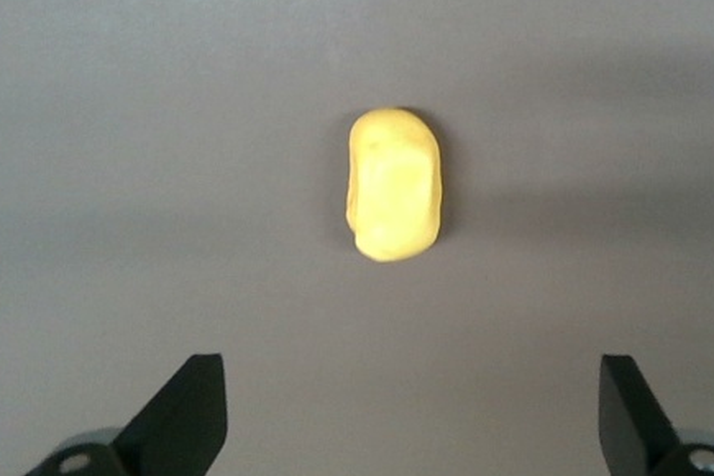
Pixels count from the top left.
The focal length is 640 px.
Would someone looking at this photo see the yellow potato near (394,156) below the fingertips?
no
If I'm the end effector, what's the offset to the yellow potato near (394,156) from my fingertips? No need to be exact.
left by 2 cm, then up by 5 cm, then forward by 18 cm
